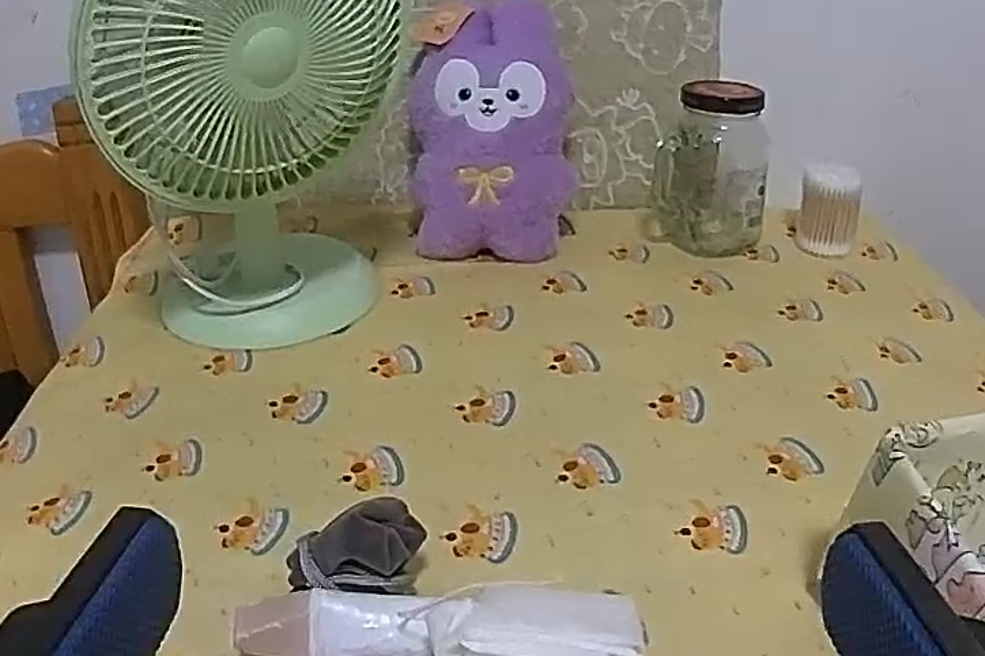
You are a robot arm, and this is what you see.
The purple plush — how wide is it in reality? Answer: Probably around 4.9 in.
Longest side of the purple plush — how long? Answer: That's around 8.8 in.
What is the depth value of the purple plush? Answer: Estimated at 26.5 in.
Distance, the green desk fan @ (241, 18) to the purple plush @ (490, 97)? Answer: Straight line: 10.5 in.
